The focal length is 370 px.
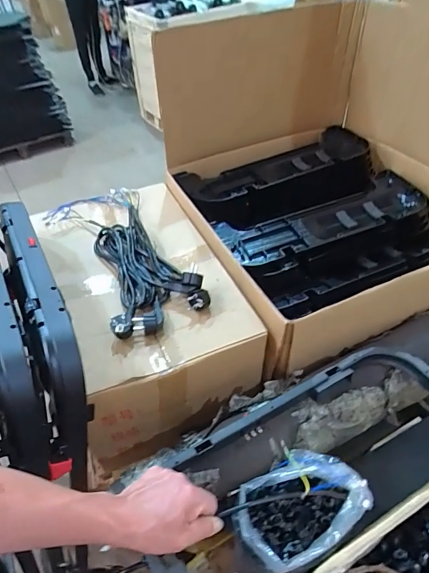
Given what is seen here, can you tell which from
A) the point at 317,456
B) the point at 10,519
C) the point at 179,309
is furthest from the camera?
the point at 179,309

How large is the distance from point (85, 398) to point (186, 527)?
0.779ft

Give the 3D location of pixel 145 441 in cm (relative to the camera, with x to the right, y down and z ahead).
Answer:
(-12.7, 28.7, 64.6)

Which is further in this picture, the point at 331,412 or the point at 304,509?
the point at 331,412

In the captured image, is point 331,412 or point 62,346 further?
point 331,412

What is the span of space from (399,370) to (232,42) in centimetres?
68.3

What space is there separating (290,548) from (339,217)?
0.666 meters

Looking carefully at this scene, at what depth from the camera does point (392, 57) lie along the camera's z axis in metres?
0.970

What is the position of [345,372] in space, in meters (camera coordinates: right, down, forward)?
(0.204, 0.137, 0.580)

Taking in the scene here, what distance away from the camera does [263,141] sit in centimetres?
108.3

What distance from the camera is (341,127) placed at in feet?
3.535

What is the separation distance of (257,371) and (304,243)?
0.289 metres

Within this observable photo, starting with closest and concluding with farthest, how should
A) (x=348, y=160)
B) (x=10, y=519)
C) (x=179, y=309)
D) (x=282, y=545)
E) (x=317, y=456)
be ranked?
(x=10, y=519), (x=282, y=545), (x=317, y=456), (x=179, y=309), (x=348, y=160)

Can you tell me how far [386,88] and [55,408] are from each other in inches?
41.02

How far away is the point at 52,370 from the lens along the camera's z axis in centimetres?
49.9

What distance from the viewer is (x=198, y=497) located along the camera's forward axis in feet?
1.347

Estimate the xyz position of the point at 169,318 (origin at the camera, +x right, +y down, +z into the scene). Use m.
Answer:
(-0.080, 0.061, 0.653)

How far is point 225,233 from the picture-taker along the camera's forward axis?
842mm

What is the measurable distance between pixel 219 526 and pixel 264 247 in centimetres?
53.1

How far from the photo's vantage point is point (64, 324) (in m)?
0.504

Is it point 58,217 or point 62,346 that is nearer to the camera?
point 62,346

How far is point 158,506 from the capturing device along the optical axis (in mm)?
390

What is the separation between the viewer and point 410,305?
0.706m
